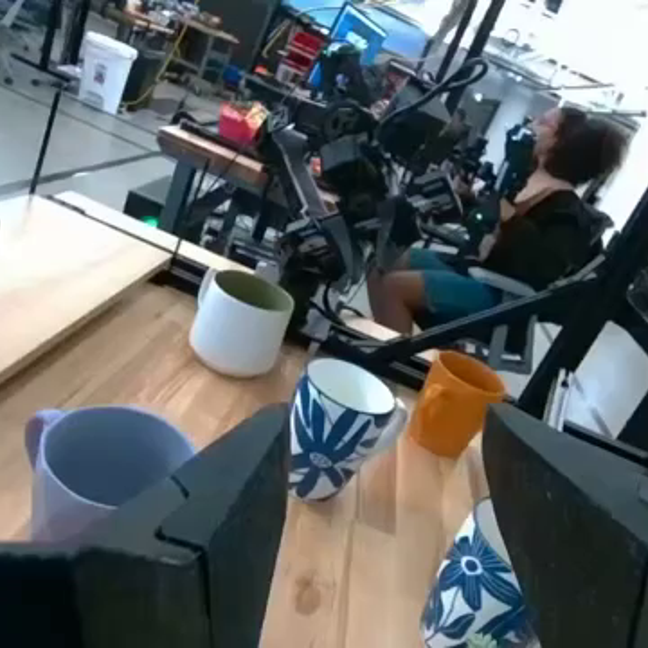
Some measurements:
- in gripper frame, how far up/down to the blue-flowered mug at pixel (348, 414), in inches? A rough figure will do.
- It's 6 in down in the gripper's frame.
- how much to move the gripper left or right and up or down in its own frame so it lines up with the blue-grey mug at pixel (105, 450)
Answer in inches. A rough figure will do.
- Shift 6 in left and 6 in down.
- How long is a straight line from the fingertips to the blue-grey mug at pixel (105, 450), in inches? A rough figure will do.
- The gap is 12 in.
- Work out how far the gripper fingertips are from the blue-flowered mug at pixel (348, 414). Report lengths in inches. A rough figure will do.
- 13 in away.
